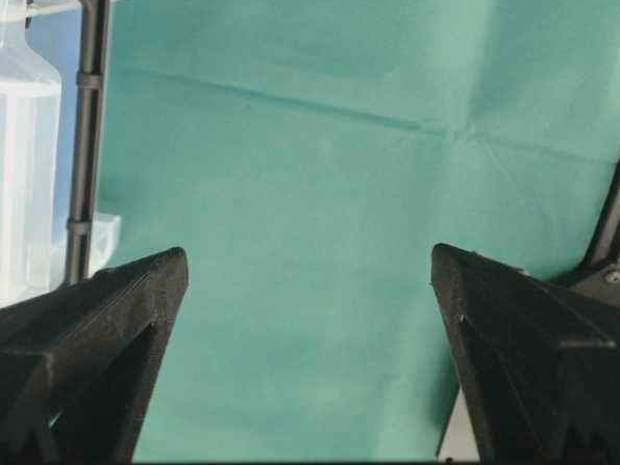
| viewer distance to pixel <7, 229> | 21.0 cm |
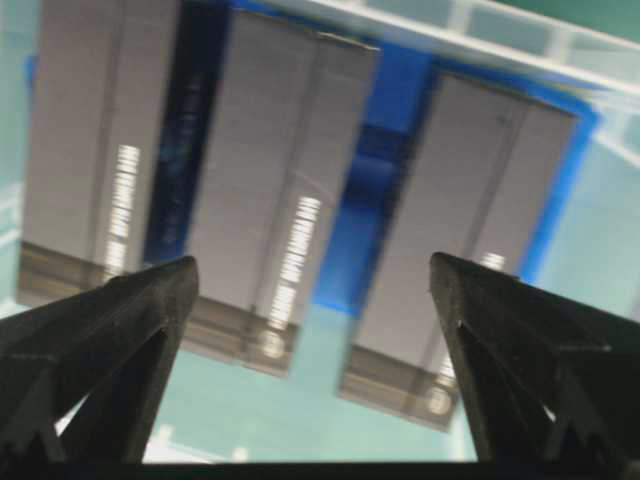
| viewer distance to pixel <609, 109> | 31.3 cm |
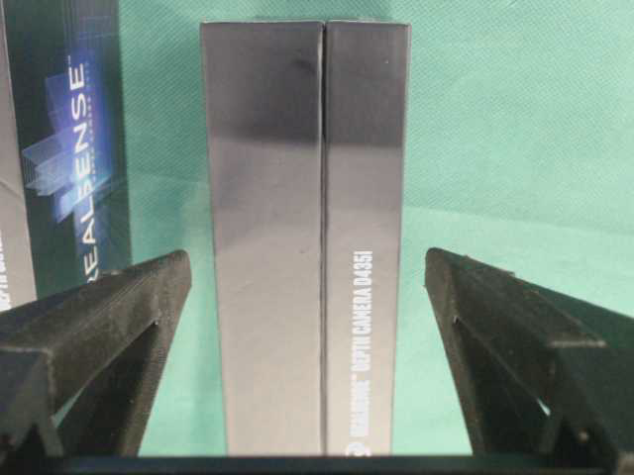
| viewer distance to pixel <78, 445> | 11.7 cm |
